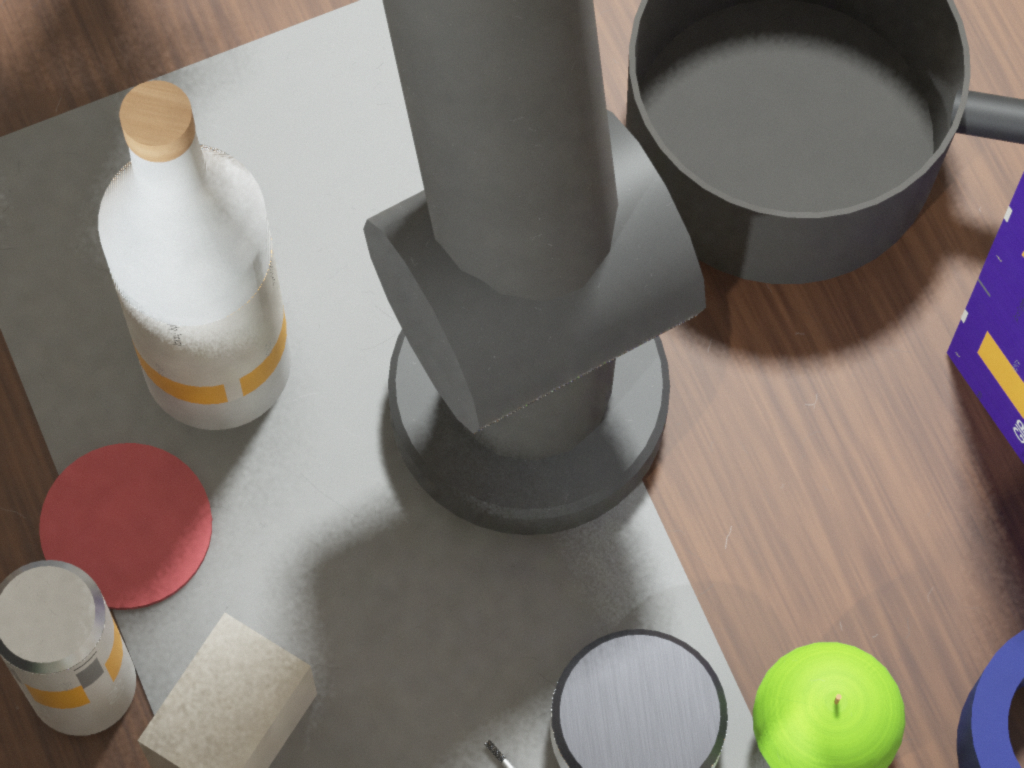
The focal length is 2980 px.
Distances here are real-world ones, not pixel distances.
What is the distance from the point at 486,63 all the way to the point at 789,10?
483mm

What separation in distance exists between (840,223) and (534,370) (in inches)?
9.24

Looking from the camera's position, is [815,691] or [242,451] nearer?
[815,691]

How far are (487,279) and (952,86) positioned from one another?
1.139ft

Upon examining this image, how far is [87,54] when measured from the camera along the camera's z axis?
158.1 cm

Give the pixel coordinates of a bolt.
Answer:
(498, 754)

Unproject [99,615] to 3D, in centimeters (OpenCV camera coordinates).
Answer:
(-18.6, 10.4, 134.3)

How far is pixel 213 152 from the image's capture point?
52.35 inches

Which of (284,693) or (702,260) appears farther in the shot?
(702,260)

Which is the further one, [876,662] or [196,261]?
[876,662]

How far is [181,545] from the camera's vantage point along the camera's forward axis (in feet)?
4.873

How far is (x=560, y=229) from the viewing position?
124.7 cm

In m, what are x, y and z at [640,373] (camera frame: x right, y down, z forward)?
(0.064, -0.005, 1.485)

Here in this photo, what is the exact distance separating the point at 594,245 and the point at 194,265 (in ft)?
0.597

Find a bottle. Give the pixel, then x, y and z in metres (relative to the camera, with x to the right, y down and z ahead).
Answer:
[194,267], at (-0.141, -0.052, 1.322)

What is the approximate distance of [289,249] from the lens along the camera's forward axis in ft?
5.063

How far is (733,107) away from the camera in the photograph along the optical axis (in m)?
1.570

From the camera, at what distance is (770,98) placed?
1.572 m

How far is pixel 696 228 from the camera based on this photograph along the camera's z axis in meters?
1.508
